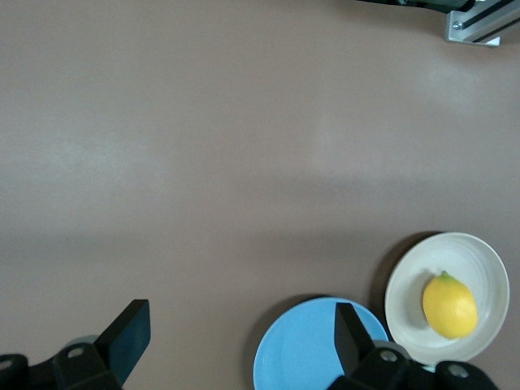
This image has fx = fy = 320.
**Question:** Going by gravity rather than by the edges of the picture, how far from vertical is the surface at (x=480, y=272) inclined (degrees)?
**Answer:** about 76°

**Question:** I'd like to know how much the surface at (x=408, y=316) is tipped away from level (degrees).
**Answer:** about 8°

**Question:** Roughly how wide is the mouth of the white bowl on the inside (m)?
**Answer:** about 0.18 m

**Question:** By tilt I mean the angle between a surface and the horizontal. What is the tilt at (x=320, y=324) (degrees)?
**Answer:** about 3°

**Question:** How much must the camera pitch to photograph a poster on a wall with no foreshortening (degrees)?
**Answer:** about 81°

